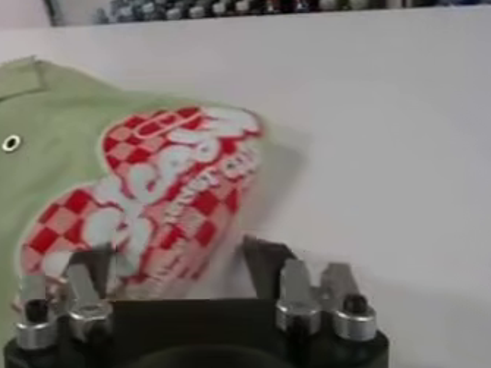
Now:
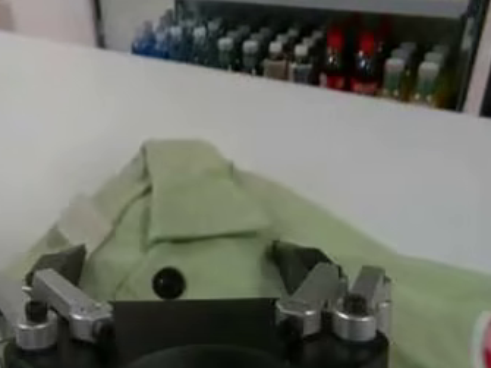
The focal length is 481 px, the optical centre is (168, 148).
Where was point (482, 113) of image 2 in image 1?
hidden
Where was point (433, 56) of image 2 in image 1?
out of view
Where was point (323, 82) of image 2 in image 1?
hidden
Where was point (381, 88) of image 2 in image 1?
hidden
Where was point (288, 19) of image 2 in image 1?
out of view
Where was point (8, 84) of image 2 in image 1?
out of view
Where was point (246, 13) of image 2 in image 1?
out of view
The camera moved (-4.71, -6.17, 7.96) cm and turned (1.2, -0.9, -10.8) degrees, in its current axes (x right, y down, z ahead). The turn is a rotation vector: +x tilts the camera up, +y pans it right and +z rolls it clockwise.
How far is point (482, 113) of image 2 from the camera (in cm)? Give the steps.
Match in image 1: hidden, so can't triangulate
Estimated depth ≈ 94.4 cm
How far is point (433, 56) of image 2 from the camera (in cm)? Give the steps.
Match in image 1: out of view, so can't triangulate
Estimated depth ≈ 107.8 cm
